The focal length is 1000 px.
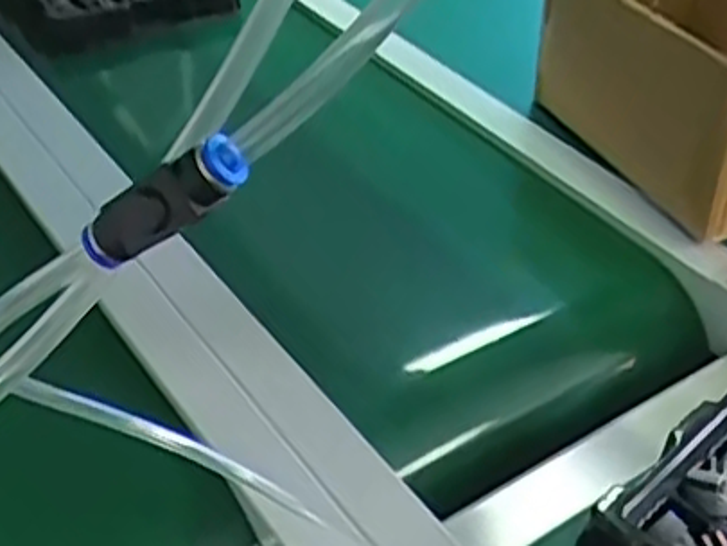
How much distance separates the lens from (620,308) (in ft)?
2.639

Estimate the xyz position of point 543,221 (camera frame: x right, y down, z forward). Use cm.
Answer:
(15.4, -4.4, 85.3)

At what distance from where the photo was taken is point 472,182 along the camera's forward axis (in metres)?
0.898

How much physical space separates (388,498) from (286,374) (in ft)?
0.371

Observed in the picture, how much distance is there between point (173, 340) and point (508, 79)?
433 millimetres

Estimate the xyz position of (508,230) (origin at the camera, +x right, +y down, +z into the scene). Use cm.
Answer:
(12.9, -3.7, 88.5)

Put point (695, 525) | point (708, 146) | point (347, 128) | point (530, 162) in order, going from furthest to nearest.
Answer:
1. point (347, 128)
2. point (530, 162)
3. point (708, 146)
4. point (695, 525)

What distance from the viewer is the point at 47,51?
106.5 centimetres

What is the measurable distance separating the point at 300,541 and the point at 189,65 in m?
0.673

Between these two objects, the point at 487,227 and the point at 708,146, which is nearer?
the point at 708,146

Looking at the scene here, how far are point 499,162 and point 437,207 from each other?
0.266ft

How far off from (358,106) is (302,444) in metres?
0.418

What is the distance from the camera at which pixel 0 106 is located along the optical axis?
0.890 meters

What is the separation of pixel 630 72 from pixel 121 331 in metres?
0.446

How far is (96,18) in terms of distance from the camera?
1065 mm

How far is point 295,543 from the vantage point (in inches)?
21.30

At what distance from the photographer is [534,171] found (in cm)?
85.5

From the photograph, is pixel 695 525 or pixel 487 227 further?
pixel 487 227

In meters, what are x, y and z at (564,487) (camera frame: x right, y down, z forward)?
(0.173, 0.184, 0.854)

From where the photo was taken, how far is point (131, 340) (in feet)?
2.220

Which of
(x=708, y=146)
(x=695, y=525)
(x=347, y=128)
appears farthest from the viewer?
(x=347, y=128)

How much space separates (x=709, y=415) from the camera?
1.921 ft

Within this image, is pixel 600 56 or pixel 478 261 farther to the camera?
pixel 478 261
